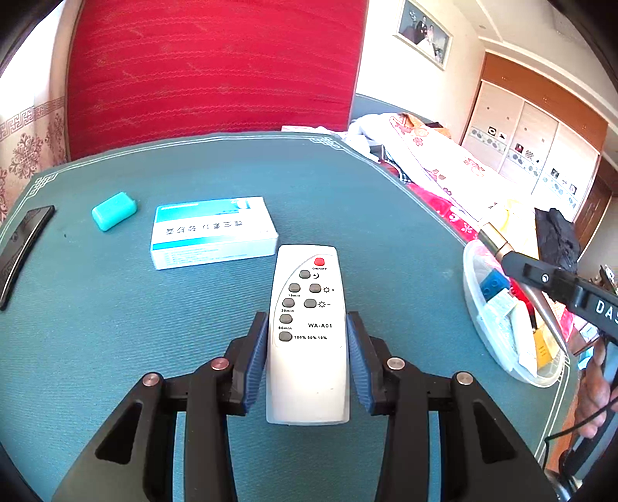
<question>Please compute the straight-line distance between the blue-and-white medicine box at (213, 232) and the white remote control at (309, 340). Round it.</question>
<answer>about 13cm</answer>
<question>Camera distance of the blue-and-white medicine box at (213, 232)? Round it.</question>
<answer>about 19cm</answer>
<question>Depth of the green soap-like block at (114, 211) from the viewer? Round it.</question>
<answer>about 20cm</answer>
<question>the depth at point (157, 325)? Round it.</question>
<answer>about 15cm</answer>
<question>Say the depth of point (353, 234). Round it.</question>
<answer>about 27cm</answer>
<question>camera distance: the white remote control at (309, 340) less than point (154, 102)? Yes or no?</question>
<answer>yes</answer>
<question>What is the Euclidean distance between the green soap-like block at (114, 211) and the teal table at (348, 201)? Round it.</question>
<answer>about 30cm</answer>
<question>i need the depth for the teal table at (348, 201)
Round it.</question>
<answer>about 33cm</answer>
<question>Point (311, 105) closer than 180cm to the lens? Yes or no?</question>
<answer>yes</answer>
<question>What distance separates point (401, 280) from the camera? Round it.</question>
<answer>about 23cm</answer>
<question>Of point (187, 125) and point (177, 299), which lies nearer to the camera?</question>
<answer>point (177, 299)</answer>
